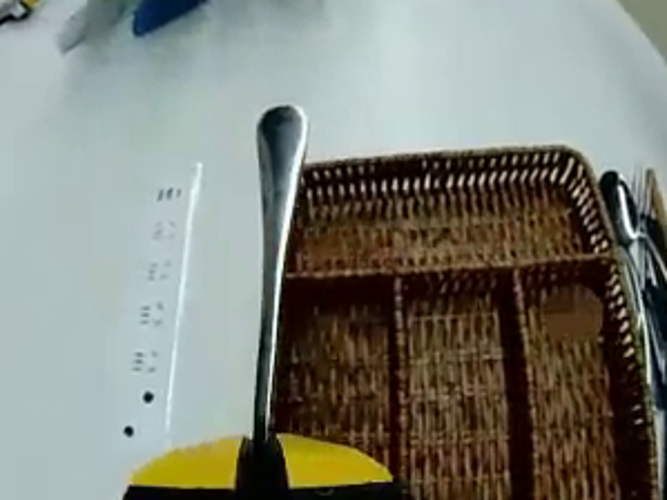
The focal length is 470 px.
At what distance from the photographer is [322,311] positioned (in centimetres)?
35.2

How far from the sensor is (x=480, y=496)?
0.909ft

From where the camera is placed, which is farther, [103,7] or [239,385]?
[103,7]

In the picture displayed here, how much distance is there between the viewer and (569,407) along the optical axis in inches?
11.70

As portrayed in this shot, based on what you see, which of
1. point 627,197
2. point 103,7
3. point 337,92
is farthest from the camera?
point 103,7

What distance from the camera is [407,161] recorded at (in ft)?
1.189

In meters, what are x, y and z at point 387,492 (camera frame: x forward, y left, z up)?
(0.086, -0.013, -0.048)

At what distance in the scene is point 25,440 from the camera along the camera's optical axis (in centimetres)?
32.6

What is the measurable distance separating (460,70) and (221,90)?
0.268m

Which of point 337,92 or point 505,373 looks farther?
point 337,92

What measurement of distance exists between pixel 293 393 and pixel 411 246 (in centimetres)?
14.6

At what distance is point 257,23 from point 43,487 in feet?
1.916

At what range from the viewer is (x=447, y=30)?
1.667 feet

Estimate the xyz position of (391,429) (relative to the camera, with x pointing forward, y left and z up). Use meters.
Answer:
(0.307, -0.044, -0.122)

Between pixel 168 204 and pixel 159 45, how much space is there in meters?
0.288

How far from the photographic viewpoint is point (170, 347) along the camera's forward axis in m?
0.361

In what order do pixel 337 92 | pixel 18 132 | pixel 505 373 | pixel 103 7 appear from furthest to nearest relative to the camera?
pixel 103 7
pixel 18 132
pixel 337 92
pixel 505 373

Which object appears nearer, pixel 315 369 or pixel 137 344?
pixel 315 369

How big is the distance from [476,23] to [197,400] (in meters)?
0.509

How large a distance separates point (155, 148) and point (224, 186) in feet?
0.355

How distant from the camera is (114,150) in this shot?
48.1 centimetres

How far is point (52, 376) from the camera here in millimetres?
356

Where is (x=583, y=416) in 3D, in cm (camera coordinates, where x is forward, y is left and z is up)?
(29.2, -18.6, -11.7)
